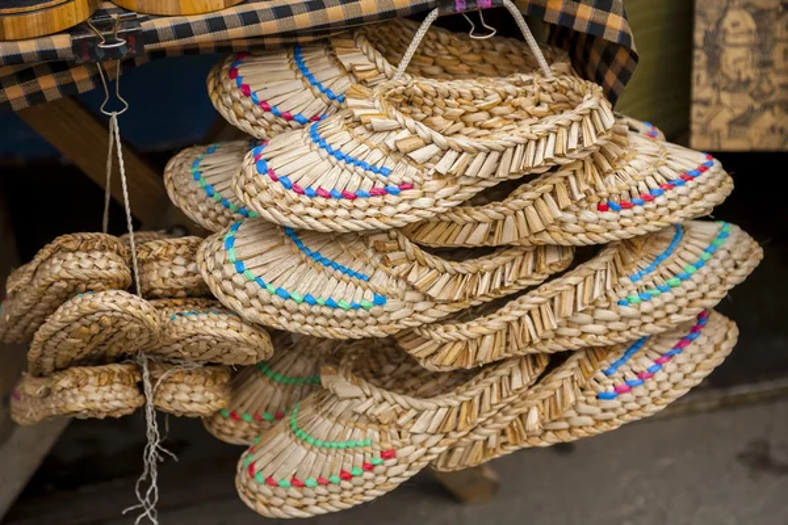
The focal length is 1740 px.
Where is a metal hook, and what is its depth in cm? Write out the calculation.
Location: (117, 91)
Edges: (116, 116), (117, 61)
Size in the image = sqrt((117 - 116)^2 + (116 - 61)^2) = 55 px
Physical size: about 3.9 cm
Depth = focal length * physical size / size in the image = 1740 * 3.9 / 55 = 123.4 cm
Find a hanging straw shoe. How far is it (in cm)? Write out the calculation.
Location: (357, 278)
Edges: (202, 276), (560, 271)
Size in the image = sqrt((560 - 202)^2 + (276 - 271)^2) = 358 px
Physical size: about 25.5 cm
Depth = focal length * physical size / size in the image = 1740 * 25.5 / 358 = 123.9 cm
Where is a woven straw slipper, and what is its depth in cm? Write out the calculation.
Location: (419, 150)
Edges: (235, 192), (608, 105)
Size in the image = sqrt((608 - 235)^2 + (192 - 105)^2) = 383 px
Physical size: about 26.5 cm
Depth = focal length * physical size / size in the image = 1740 * 26.5 / 383 = 120.4 cm
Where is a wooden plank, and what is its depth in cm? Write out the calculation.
Location: (93, 155)
Edges: (38, 104), (166, 211)
Size in the image = sqrt((166 - 38)^2 + (211 - 104)^2) = 167 px
Physical size: about 13.5 cm
Depth = focal length * physical size / size in the image = 1740 * 13.5 / 167 = 140.7 cm
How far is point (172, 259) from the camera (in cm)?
128.8
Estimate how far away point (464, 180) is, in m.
1.21
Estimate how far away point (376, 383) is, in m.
1.35
